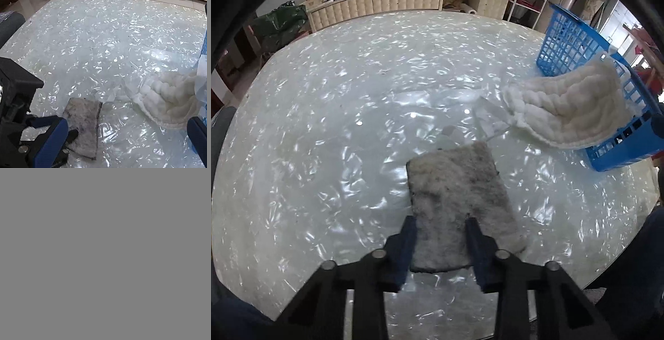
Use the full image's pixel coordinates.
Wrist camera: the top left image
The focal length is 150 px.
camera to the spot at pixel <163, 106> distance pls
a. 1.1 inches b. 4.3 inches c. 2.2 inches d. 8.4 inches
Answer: d. 8.4 inches
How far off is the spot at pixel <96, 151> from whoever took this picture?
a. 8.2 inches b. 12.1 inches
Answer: a. 8.2 inches
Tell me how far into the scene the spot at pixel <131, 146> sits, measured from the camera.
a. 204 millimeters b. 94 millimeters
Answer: a. 204 millimeters
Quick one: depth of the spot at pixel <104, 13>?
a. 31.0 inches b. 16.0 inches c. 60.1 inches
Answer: b. 16.0 inches
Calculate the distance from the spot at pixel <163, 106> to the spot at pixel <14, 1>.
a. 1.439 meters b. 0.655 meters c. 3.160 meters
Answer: c. 3.160 meters
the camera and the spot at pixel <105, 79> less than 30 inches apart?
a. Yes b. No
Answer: a. Yes
